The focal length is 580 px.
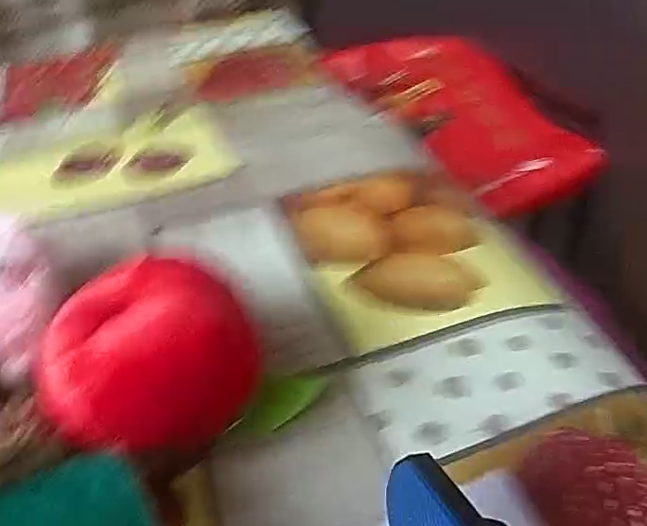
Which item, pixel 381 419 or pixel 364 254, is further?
pixel 364 254

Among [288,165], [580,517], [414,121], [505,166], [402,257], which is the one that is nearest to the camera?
[580,517]

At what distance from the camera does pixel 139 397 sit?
14.6 cm

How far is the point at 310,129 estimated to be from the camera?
1.208 ft

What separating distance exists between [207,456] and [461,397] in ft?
0.282

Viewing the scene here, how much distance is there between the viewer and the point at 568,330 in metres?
0.217

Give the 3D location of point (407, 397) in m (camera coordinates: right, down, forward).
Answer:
(0.029, 0.044, 0.192)

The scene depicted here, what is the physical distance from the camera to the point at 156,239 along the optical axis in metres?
0.273

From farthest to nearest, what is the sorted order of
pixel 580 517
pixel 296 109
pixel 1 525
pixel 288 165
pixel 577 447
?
1. pixel 296 109
2. pixel 288 165
3. pixel 577 447
4. pixel 580 517
5. pixel 1 525

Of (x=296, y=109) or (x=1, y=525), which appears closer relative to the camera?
(x=1, y=525)

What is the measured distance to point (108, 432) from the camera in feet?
0.477

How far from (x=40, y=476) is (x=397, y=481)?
9.0 centimetres

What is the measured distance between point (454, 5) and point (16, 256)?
2.215ft

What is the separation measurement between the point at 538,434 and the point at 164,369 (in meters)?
0.120

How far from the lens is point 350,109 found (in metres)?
0.397

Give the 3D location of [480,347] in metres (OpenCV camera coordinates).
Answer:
(0.059, 0.029, 0.208)

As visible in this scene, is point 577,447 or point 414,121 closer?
point 577,447

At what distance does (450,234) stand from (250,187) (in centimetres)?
11.0

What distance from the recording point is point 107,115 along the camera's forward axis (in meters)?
0.409

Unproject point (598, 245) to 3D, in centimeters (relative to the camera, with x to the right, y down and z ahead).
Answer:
(28.8, -2.0, 55.6)

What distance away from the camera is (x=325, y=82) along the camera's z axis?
44.4cm

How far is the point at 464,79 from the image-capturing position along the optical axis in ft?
2.121

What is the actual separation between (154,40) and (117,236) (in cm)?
30.6
